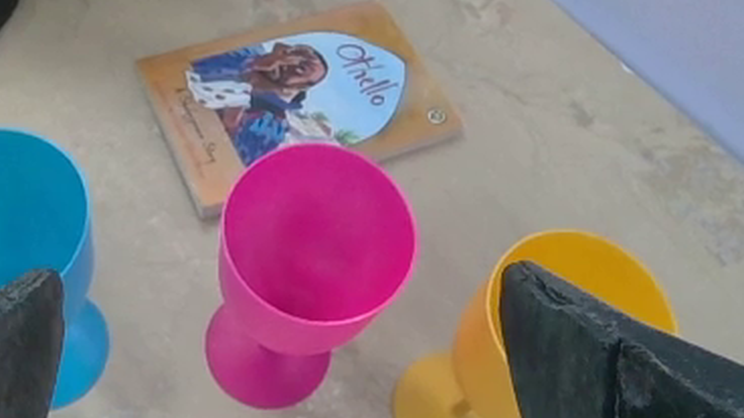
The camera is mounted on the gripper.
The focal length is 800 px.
For the book at (340, 77) to stay on its side of the gripper but get farther away, must it move right or left in the camera's view?
right
If a lamp at the camera lit two equally pale objects, which would get more light, the book at (340, 77) or the pink plastic goblet at (318, 225)?
the pink plastic goblet
